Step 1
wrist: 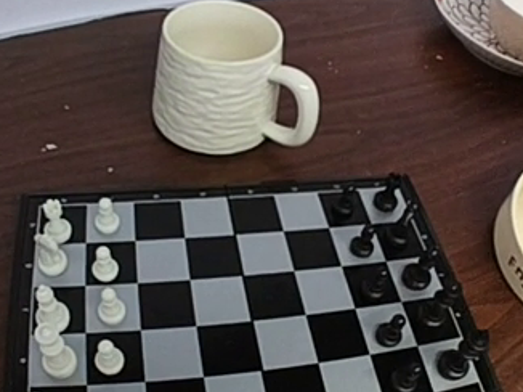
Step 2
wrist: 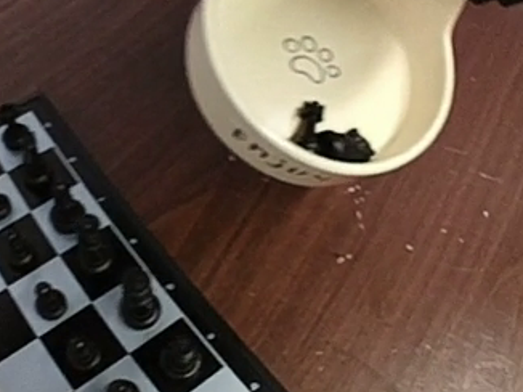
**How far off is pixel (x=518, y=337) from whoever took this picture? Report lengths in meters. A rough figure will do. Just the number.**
0.29

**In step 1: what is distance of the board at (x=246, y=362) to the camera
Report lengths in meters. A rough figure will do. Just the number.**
0.29

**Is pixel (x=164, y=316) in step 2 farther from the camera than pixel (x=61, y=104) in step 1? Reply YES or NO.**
NO

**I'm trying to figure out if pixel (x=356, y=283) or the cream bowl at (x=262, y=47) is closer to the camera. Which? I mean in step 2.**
cream bowl at (x=262, y=47)

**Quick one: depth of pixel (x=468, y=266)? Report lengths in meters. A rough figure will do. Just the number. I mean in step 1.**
0.38

